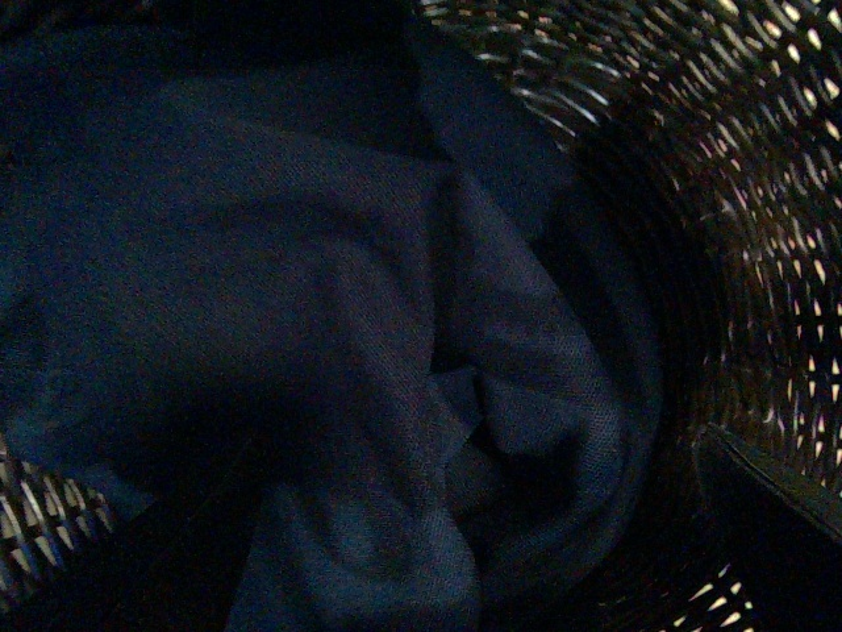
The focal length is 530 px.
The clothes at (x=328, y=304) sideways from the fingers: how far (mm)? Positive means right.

-29

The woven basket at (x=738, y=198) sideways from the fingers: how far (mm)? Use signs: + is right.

+132

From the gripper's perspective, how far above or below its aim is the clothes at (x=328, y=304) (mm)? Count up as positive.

+15

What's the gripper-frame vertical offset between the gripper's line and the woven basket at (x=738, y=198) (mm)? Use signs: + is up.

+2

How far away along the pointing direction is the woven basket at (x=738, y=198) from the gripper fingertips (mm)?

152

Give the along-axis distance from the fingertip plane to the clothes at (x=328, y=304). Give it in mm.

27

